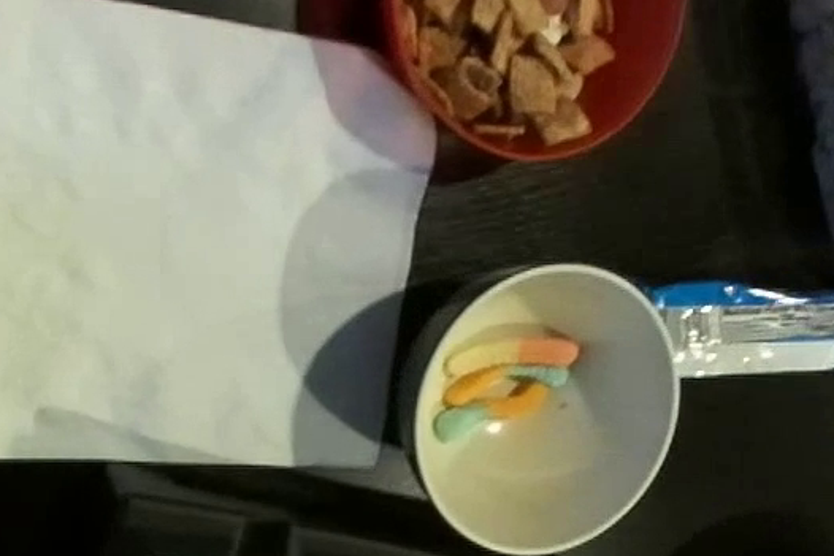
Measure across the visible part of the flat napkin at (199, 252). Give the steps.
Physical size ~ 16.7 cm
Endpoints: (186, 463), (214, 19)
Size in pixels = sqrt((214 - 186)**2 + (463 - 19)**2) = 445 px
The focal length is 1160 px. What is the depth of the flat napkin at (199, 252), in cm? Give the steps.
Depth = focal length * physical size / size in pixels = 1160 * 16.7 / 445 = 43.5 cm
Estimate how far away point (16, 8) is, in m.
0.396
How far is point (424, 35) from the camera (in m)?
0.425
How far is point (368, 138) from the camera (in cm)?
44.9
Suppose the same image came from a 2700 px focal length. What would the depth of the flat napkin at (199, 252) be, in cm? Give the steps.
Depth = focal length * physical size / size in pixels = 2700 * 16.7 / 445 = 101.3 cm
